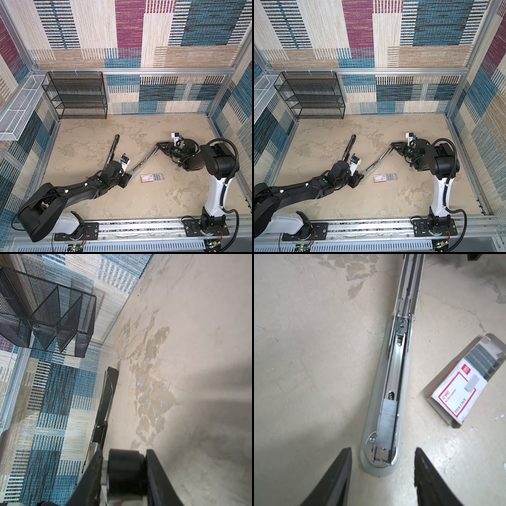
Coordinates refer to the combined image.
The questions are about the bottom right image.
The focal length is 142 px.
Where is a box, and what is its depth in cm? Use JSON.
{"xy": [459, 392], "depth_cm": 15.4}
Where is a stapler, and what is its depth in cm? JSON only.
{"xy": [397, 375], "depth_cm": 14.9}
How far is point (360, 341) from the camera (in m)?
0.17
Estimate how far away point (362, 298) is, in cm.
18.7
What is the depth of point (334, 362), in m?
0.15
